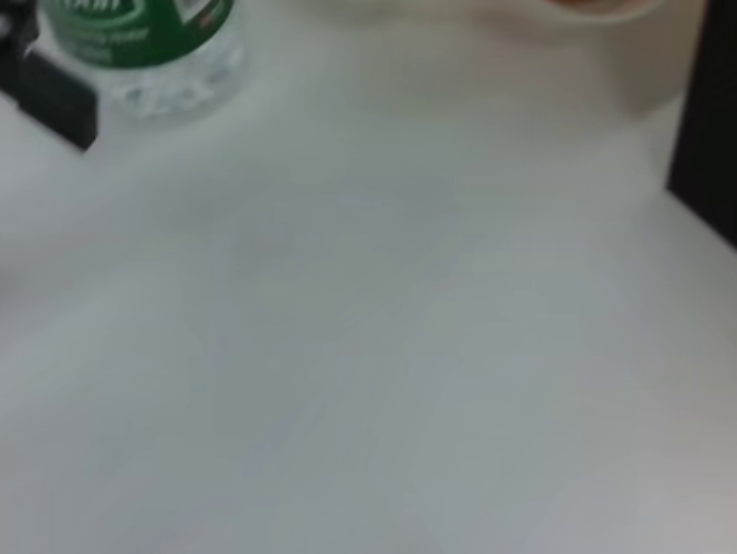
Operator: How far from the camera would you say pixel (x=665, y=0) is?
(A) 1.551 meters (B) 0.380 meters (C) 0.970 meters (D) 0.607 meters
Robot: B
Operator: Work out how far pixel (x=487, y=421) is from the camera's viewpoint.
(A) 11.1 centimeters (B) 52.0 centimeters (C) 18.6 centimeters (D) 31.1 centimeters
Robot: D
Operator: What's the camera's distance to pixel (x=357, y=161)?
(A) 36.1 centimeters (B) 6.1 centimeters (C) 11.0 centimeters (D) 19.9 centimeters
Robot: A
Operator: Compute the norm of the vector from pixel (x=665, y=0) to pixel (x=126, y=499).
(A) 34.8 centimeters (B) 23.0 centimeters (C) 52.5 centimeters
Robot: B
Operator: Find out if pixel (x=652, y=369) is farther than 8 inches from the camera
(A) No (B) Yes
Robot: B
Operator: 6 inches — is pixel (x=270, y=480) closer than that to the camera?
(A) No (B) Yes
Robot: A
